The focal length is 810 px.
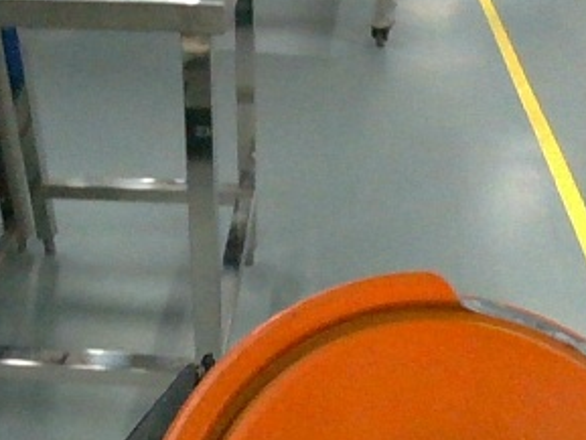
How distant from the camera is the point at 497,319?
70 mm

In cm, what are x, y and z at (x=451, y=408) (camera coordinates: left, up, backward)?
(-1.3, -1.6, -6.9)

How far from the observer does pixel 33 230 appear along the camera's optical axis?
1.892 meters

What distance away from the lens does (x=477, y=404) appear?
0.069 m

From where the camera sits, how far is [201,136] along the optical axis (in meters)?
1.071

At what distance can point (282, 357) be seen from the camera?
7.1 centimetres

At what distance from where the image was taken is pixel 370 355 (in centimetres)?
7.1

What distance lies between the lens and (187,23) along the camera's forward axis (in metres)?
0.988

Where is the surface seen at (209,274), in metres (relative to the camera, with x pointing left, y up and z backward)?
(0.120, -0.079, -1.183)

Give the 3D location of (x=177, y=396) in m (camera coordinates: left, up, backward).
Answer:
(0.013, -0.020, -0.091)

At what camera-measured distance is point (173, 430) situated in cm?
7.2

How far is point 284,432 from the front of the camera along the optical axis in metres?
0.070
